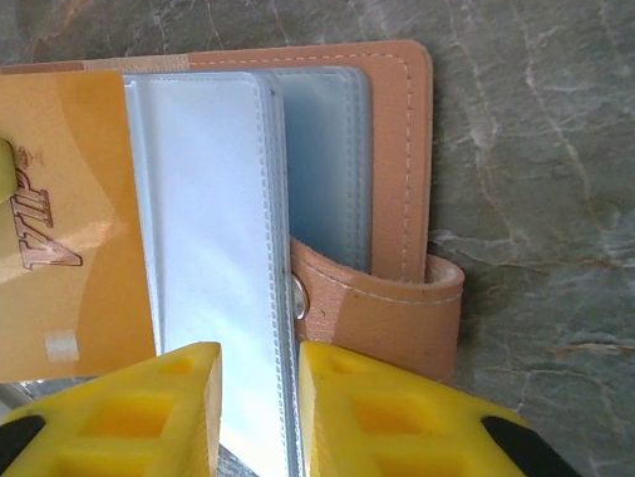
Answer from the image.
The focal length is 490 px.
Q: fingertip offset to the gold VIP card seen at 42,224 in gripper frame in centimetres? 5.6 centimeters to the left, 0.8 centimeters up and 3.9 centimeters forward
